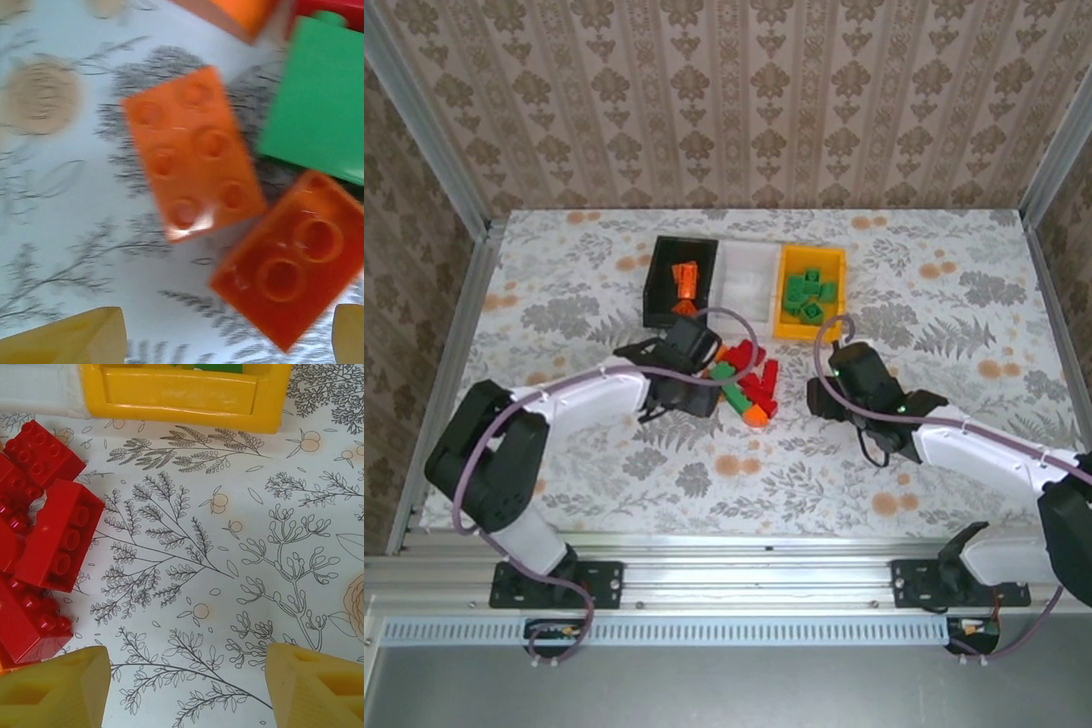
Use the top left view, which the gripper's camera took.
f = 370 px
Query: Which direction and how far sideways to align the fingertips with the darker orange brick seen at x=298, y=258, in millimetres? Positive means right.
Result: 21
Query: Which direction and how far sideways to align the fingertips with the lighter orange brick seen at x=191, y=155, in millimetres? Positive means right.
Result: -11
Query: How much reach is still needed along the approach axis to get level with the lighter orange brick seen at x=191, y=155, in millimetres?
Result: 35
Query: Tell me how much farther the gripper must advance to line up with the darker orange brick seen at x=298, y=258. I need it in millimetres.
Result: 20
